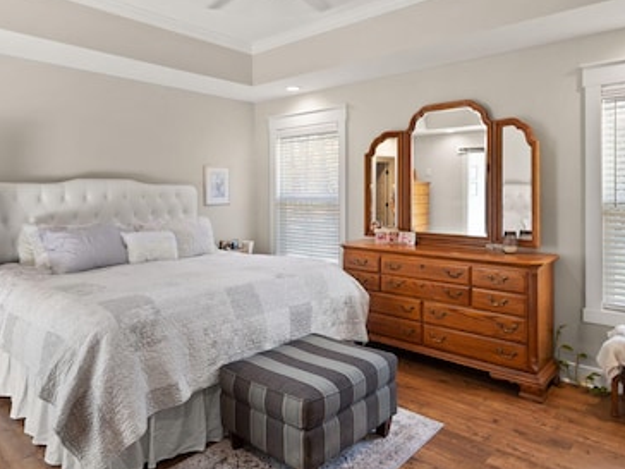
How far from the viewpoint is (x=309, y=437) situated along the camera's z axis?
2185mm

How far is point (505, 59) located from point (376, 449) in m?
2.98

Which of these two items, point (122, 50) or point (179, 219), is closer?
point (122, 50)

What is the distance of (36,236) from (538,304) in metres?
3.55

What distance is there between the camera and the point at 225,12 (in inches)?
145

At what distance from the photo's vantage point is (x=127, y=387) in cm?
209

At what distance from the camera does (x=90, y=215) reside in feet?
12.9

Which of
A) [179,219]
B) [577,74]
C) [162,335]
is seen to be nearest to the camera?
[162,335]

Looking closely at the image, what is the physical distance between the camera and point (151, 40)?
12.3ft

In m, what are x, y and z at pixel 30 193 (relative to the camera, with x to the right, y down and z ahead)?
(-2.27, -0.33, 3.53)

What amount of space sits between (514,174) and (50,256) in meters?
3.48

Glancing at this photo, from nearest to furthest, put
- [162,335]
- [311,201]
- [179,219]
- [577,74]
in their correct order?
[162,335]
[577,74]
[179,219]
[311,201]

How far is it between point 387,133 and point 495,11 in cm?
147

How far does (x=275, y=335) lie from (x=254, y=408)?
520 millimetres

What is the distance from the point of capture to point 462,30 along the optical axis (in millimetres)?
3242

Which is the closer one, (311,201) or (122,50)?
(122,50)

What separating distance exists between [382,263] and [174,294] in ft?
6.53

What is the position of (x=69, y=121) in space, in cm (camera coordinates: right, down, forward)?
(-214, -100, 386)

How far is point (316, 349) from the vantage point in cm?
274

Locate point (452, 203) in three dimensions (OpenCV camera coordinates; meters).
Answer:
(1.16, -0.28, 4.06)

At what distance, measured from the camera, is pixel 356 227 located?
4.78m

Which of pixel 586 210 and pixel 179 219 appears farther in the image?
pixel 179 219

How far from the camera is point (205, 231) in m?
4.23
